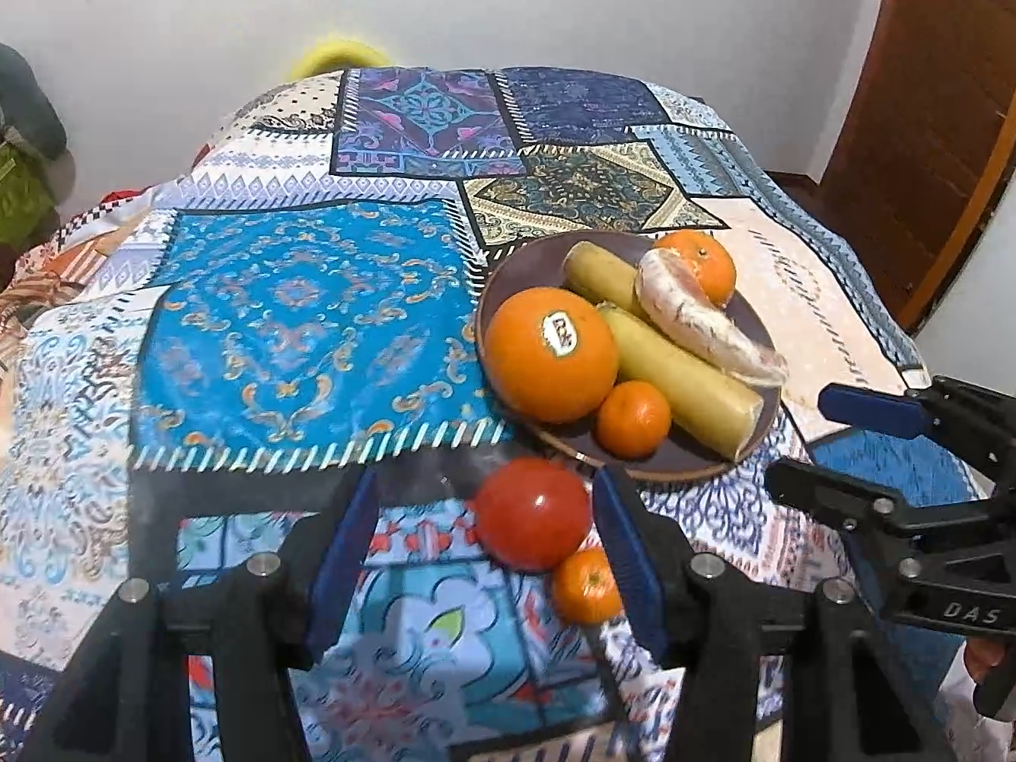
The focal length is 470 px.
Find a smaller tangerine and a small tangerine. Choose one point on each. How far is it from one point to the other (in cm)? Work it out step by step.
Smaller tangerine: pixel (633, 419), depth ≈ 21.0 cm
Small tangerine: pixel (586, 585), depth ≈ 16.8 cm
Difference across the image ≈ 6.8 cm
Depth difference = 21.0 - 16.8 = 4.2 cm
Distance = √(difference across the image² + depth difference²) = √(6.8² + 4.2²) = 8.0 cm
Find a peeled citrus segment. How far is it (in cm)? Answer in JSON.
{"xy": [704, 314], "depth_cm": 21.6}
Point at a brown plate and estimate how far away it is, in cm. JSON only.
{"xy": [685, 458], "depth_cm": 22.6}
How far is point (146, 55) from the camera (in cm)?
80.4
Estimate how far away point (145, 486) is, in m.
0.195
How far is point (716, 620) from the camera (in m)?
0.059
